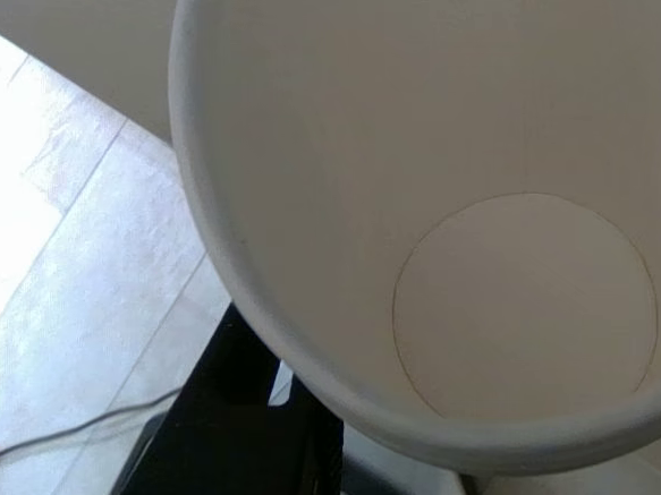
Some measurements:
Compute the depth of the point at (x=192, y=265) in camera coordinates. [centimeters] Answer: Approximately 144.6 cm.
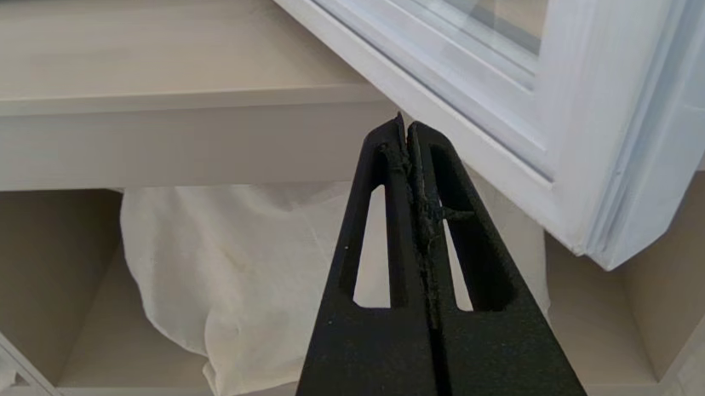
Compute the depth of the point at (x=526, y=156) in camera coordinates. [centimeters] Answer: Approximately 24.6 cm.
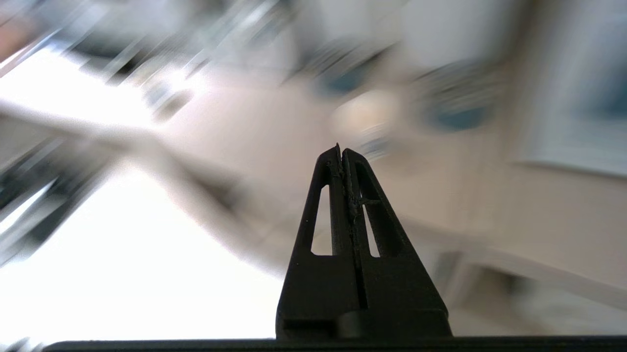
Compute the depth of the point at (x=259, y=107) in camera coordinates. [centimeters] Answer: Approximately 73.7 cm.
